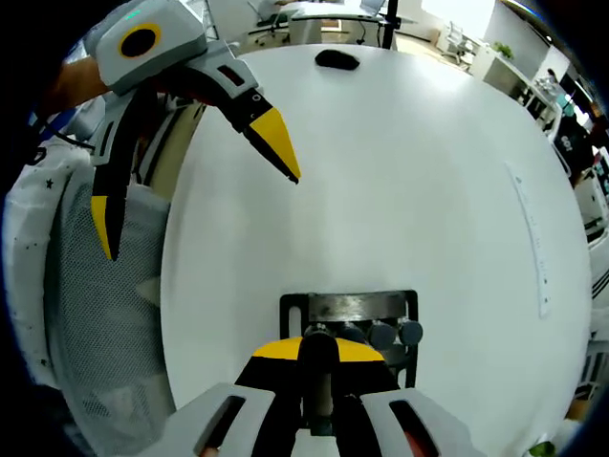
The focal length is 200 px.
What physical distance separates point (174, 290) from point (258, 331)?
0.386ft

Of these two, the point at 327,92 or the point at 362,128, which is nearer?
the point at 362,128

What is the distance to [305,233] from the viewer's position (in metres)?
0.212

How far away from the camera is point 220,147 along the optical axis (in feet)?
0.879

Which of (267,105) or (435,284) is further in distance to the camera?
(435,284)

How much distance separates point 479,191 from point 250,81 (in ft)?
1.041

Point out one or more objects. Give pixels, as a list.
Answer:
- grey stopper (318, 352)

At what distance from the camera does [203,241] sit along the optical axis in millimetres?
219

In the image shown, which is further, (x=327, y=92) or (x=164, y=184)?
(x=164, y=184)

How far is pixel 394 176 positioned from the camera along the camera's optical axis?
230 millimetres

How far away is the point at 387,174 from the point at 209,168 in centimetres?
23.6

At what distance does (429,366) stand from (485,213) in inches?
8.64

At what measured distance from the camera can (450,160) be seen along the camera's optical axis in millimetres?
237

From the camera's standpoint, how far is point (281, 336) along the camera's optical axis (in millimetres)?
175

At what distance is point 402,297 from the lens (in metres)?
0.142

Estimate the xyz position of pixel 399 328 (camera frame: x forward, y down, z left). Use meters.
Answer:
(0.121, 0.071, -0.067)

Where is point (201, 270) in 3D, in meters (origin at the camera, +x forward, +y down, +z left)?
(0.208, 0.045, 0.118)

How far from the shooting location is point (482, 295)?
0.556ft
